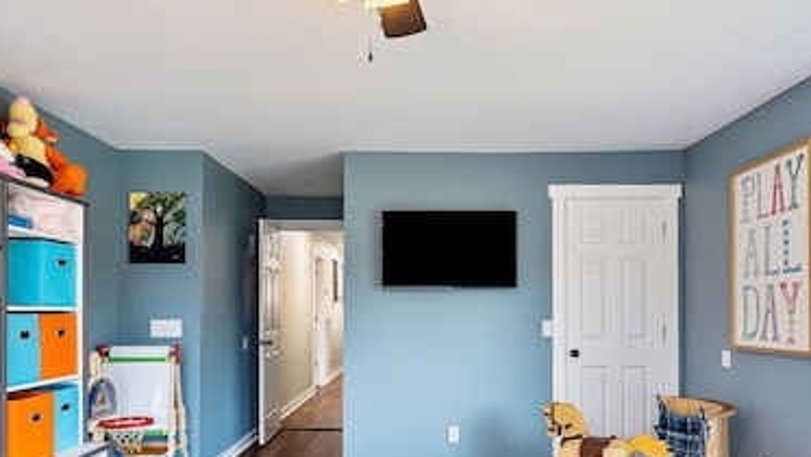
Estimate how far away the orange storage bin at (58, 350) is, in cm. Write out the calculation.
Edge pixels: (58, 312), (60, 378)
Physical size ≈ 30.9 cm
Size in pixels = √((60 − 58)² + (378 − 312)²) = 66 px
Focal length ≈ 620 px
Depth = focal length × physical size ÷ size in pixels = 620 × 30.9 ÷ 66 = 290.3 cm
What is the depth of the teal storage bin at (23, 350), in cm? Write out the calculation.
Edge pixels: (23, 312), (23, 385)
Physical size ≈ 31.2 cm
Size in pixels = 385 − 312 = 73 px
Depth = focal length × physical size ÷ size in pixels = 620 × 31.2 ÷ 73 = 265.0 cm
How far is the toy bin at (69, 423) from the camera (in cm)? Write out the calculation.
Edge pixels: (66, 384), (67, 451)
Physical size ≈ 31.9 cm
Size in pixels = √((67 − 66)² + (451 − 384)²) = 67 px
Depth = focal length × physical size ÷ size in pixels = 620 × 31.9 ÷ 67 = 295.2 cm
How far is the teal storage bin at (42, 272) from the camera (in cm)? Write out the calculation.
Edge pixels: (6, 272), (77, 272)
Physical size ≈ 31.5 cm
Size in pixels = 77 − 6 = 71 px
Depth = focal length × physical size ÷ size in pixels = 620 × 31.5 ÷ 71 = 275.1 cm
